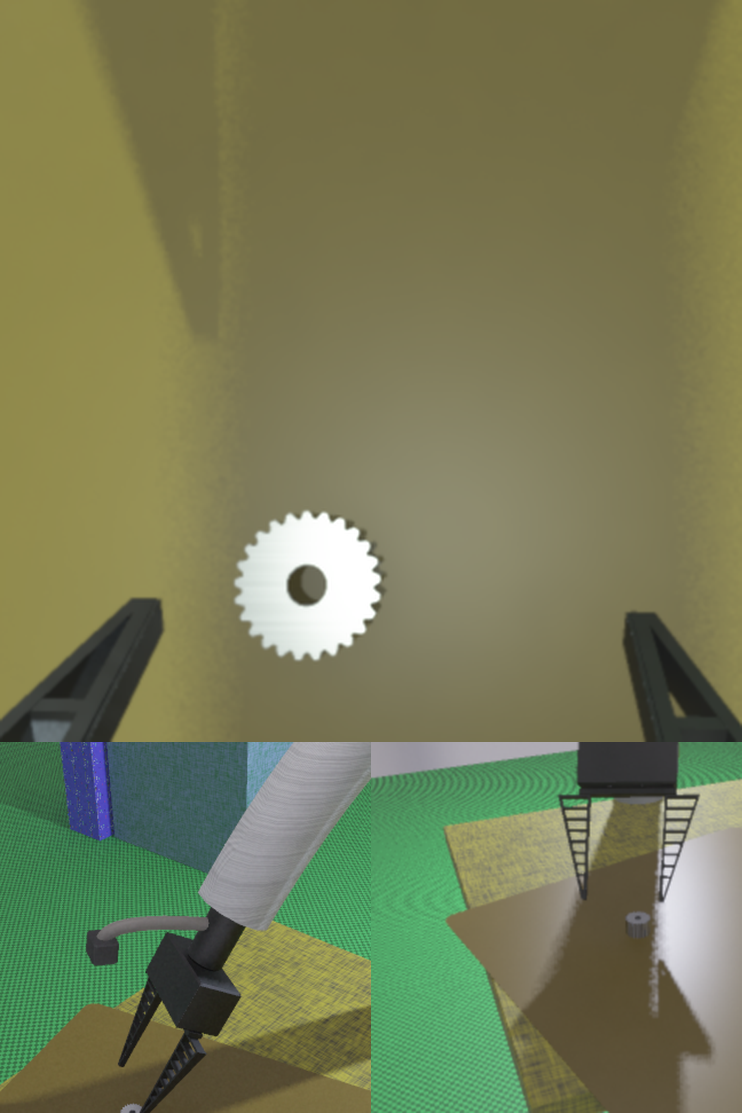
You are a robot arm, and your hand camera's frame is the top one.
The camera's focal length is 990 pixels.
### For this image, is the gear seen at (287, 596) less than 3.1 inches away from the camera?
Nope.

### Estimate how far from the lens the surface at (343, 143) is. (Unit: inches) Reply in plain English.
The camera is 8.5 inches from the surface at (343, 143).

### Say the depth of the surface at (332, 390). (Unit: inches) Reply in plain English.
It's about 8.2 inches away.

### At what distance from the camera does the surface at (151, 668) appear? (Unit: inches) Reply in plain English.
Looks like 8.0 inches.

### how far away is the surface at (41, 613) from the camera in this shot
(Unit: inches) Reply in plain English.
8.1 inches or so.

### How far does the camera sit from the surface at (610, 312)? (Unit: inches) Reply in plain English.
8.1 inches or so.

